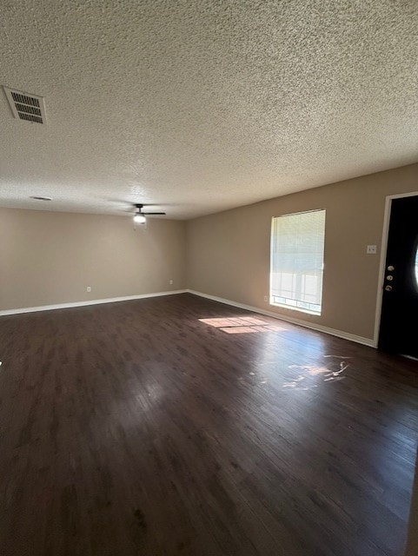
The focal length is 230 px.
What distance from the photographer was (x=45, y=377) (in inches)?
102

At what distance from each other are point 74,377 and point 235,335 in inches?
93.8

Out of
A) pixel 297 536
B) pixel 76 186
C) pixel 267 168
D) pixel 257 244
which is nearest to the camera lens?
pixel 297 536

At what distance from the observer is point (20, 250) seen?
17.4ft

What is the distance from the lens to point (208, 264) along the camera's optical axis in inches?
269

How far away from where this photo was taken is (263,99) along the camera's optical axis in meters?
1.63

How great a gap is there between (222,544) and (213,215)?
6.21 metres

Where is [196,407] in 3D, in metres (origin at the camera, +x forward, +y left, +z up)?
(2.06, 0.11, -1.18)

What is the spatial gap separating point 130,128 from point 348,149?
227 cm

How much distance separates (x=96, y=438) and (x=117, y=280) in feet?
17.6

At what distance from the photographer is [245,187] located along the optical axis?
12.6ft

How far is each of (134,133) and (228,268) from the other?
4.29 m

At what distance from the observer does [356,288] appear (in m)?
3.48

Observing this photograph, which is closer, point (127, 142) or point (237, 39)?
point (237, 39)

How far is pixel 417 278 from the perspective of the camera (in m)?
2.91

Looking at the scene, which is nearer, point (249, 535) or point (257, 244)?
point (249, 535)

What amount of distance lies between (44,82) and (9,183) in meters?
2.85

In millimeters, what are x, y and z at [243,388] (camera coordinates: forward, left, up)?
(2355, -362, -1153)

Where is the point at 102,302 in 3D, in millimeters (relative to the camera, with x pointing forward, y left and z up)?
(6363, 3006, -697)

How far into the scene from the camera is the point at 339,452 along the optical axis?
160 cm

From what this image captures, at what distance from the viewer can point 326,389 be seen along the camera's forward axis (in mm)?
2330

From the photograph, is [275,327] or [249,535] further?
[275,327]

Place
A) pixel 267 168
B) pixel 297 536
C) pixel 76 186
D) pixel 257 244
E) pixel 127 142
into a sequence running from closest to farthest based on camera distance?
pixel 297 536
pixel 127 142
pixel 267 168
pixel 76 186
pixel 257 244
